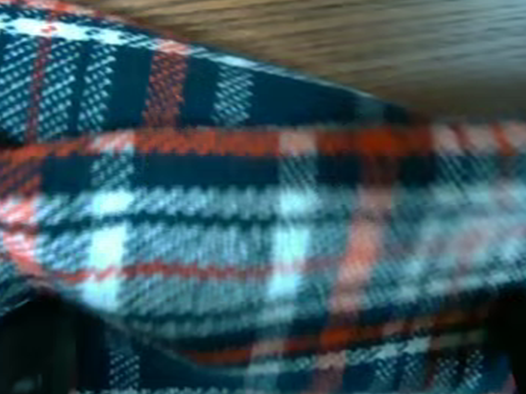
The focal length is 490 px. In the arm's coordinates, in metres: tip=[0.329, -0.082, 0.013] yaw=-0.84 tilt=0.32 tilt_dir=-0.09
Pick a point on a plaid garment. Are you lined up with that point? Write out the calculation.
Plaid garment: at (288, 229)
Where the gripper would land: (285, 302)
Offset right in the image ≈ 0.001 m
Offset up in the image ≈ 0.016 m
Image right, in the arm's axes = (cos(yaw), sin(yaw)) = (cos(-0.84), sin(-0.84)) = (0.667, -0.745)
Image up, in the arm's axes = (-sin(yaw), cos(yaw)) = (0.745, 0.667)
Move = offset right * image right + offset up * image up = 0.001 * (0.667, -0.745) + 0.016 * (0.745, 0.667) = (0.013, 0.010) m
Target = tip + move = (0.329, -0.082) + (0.013, 0.010) = (0.342, -0.072) m
Length of the move = sqrt(0.013^2 + 0.010^2) = 0.016 m
Lined up (within 0.02 m)? 0.016 < 0.02, so yes
